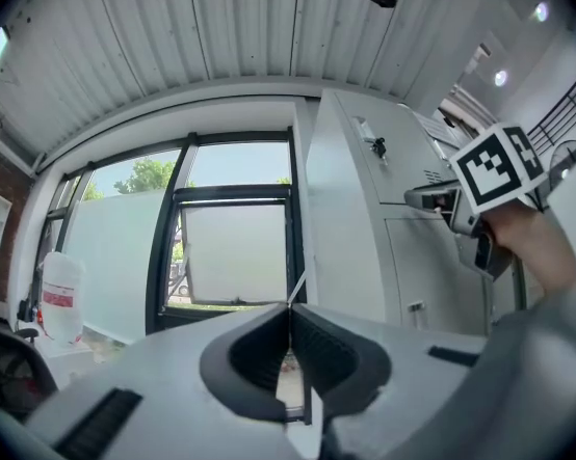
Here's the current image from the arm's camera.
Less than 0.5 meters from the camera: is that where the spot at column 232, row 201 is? No
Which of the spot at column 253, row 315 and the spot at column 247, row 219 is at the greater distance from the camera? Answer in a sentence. I think the spot at column 247, row 219.
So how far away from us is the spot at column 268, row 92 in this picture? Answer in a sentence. I'd estimate 1.048 meters.
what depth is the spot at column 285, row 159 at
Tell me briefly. 1.295 meters from the camera.
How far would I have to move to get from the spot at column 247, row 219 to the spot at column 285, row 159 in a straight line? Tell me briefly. Roughly 0.629 meters in a straight line.
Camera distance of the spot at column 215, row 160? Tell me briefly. Approximately 1.254 meters.
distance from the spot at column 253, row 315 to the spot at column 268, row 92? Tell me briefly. Close to 1.544 meters.
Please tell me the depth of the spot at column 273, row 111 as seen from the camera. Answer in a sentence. The spot at column 273, row 111 sits about 1.129 meters away.
